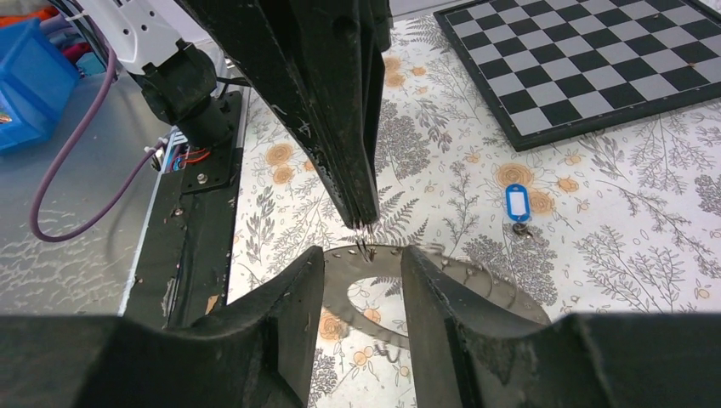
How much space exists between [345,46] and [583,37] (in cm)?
50.9

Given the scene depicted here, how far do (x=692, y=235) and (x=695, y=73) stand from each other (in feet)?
0.691

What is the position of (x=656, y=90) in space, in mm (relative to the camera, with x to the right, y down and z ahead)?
(334, -134, 414)

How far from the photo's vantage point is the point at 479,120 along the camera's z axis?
18.51 inches

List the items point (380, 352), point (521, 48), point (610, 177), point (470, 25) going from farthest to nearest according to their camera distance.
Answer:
point (470, 25)
point (521, 48)
point (610, 177)
point (380, 352)

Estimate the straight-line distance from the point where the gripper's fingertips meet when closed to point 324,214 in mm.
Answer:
291

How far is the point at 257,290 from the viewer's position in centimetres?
9.8

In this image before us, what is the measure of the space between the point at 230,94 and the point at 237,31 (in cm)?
53.6

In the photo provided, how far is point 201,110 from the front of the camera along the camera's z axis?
488 mm

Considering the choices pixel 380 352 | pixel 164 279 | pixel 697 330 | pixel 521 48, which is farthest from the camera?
pixel 521 48

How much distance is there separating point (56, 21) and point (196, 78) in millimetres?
538

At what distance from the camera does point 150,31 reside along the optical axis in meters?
0.395

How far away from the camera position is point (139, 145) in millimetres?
581

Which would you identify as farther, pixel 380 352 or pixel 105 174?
pixel 105 174

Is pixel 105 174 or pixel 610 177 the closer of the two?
pixel 610 177

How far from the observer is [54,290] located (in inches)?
17.71

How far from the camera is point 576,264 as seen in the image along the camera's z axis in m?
0.344

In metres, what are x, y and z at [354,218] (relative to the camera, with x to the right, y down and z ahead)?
(-0.004, 0.005, 0.157)

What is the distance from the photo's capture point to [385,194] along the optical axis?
0.434 metres

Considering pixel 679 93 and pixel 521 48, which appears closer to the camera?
pixel 679 93

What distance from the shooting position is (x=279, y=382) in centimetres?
7.5

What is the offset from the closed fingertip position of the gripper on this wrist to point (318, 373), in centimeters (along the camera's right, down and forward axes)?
(-4.1, 13.4, 18.7)

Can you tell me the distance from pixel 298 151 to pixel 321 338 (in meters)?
0.256

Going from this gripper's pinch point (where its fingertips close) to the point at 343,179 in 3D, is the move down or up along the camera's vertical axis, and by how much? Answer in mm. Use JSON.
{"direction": "up", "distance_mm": 30}

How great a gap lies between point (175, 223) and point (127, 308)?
0.374 feet

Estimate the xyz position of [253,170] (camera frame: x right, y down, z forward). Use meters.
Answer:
(-0.150, -0.051, 0.500)

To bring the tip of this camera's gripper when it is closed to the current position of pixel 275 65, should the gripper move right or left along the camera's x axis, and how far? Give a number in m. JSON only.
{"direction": "left", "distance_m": 0.028}
